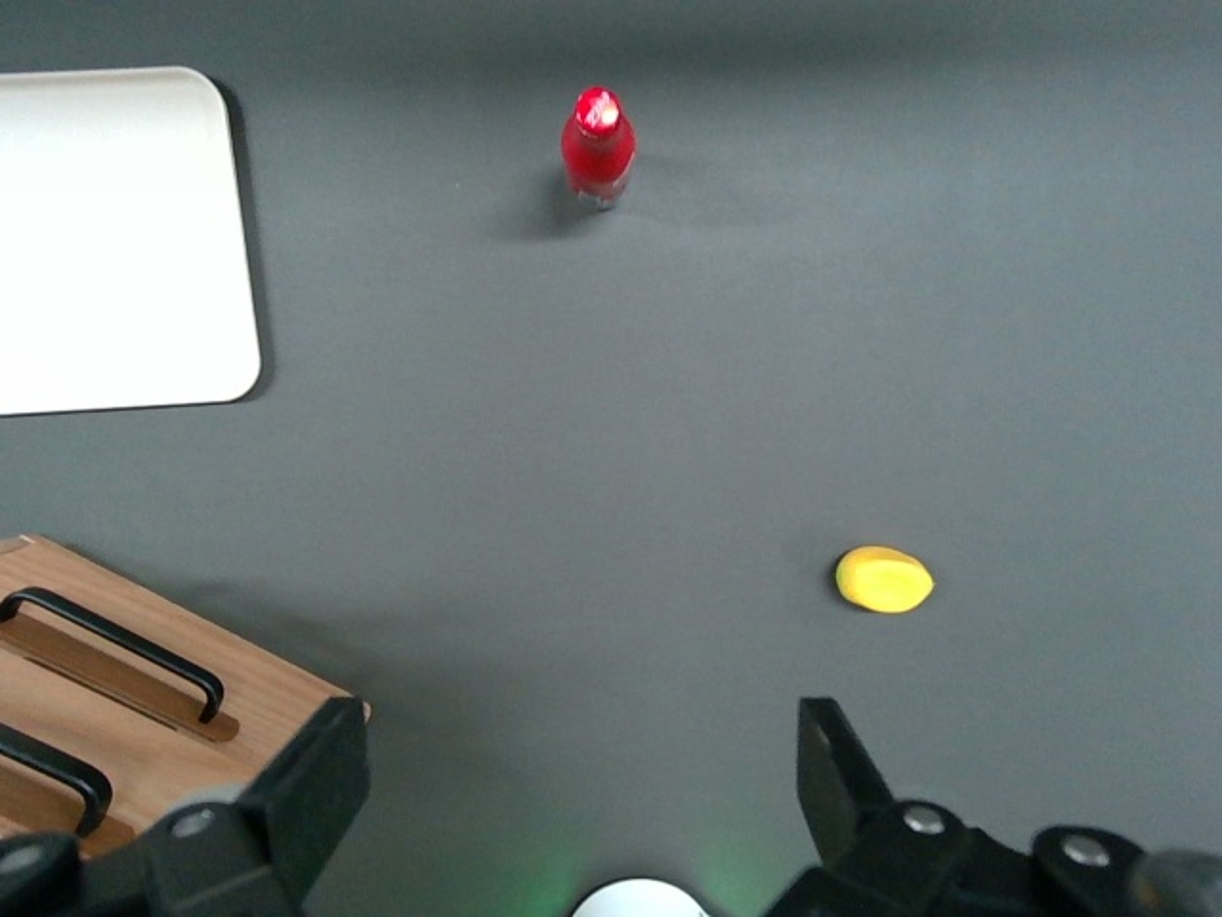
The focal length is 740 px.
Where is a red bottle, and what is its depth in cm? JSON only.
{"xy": [596, 148], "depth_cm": 47.4}
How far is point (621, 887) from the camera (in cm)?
72.6
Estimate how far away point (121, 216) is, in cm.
61.8
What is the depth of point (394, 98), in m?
0.615
